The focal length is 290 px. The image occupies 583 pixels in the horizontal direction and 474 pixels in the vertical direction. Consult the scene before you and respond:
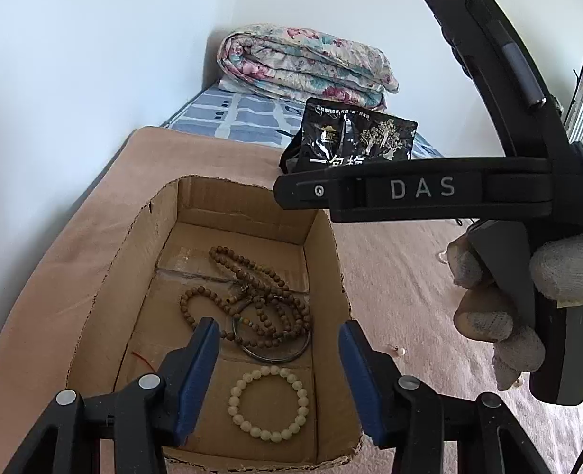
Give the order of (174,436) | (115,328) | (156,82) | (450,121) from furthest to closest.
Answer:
(450,121)
(156,82)
(115,328)
(174,436)

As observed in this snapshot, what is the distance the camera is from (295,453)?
6.53 inches

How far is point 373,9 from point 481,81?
5.486 ft

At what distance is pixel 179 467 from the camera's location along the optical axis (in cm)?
14.1

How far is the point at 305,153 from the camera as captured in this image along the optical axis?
43.9 cm

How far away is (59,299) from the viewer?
20.3 cm

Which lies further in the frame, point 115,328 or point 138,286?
point 138,286

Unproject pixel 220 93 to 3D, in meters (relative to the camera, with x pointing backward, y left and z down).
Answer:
(-1.007, 0.265, -0.554)

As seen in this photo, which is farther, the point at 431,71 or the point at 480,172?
the point at 431,71

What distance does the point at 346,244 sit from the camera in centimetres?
38.6

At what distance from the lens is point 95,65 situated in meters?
0.287

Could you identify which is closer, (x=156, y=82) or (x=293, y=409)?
(x=293, y=409)

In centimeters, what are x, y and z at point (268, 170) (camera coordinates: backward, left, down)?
(-50.0, 3.9, -11.6)

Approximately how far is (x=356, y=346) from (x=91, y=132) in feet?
1.422

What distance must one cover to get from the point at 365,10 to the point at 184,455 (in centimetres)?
180.4

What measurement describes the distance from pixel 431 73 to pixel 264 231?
1728mm

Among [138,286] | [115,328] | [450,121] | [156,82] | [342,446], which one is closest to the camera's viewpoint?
[342,446]

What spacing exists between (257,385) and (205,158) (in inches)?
15.51

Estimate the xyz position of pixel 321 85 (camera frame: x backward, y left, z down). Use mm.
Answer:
(-1064, -126, -609)

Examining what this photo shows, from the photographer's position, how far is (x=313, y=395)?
0.206 metres

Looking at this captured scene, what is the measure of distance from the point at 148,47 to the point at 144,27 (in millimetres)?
52

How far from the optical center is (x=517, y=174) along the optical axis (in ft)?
0.217

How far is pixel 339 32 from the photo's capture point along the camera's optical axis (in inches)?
50.74
